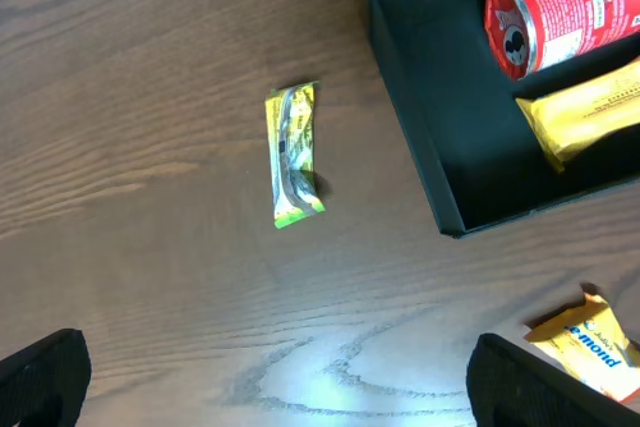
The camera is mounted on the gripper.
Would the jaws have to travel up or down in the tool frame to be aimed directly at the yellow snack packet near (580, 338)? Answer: Down.
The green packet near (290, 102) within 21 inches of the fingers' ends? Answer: Yes.
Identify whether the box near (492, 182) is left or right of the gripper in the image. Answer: Right.
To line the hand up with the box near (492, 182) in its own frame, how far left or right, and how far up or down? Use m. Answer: 0.18 meters right / 0.06 meters down.
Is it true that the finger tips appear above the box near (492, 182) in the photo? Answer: No.
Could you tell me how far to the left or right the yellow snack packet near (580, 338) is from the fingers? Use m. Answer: 0.22 meters right.
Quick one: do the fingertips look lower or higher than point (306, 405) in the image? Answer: Higher.
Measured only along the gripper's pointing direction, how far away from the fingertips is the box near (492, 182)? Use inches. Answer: ~9 inches.
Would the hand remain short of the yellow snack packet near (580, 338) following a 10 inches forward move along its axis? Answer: No.
